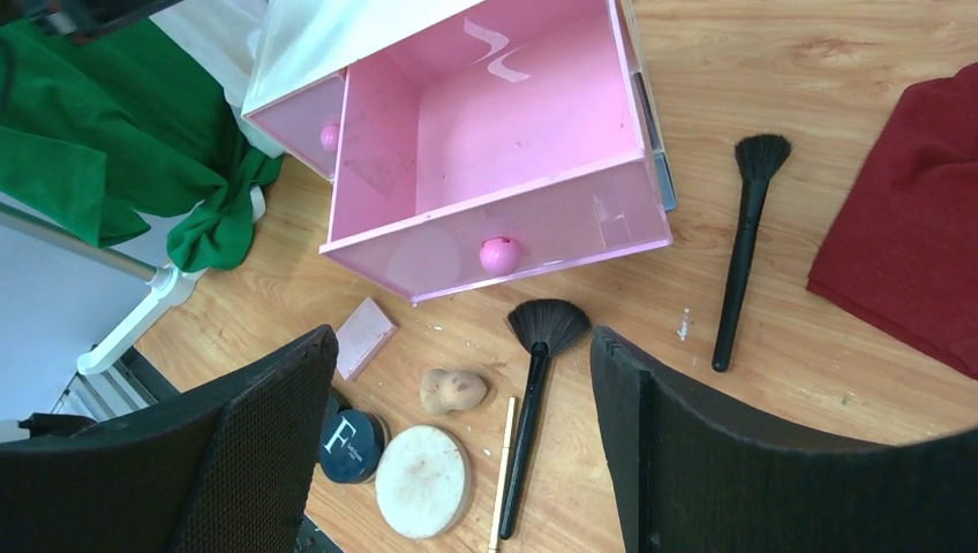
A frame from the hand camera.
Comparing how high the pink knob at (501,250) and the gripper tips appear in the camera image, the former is higher.
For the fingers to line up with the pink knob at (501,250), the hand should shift 1.3 cm right.
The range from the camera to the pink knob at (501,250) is 22.5 cm.
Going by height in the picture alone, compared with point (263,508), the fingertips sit higher.
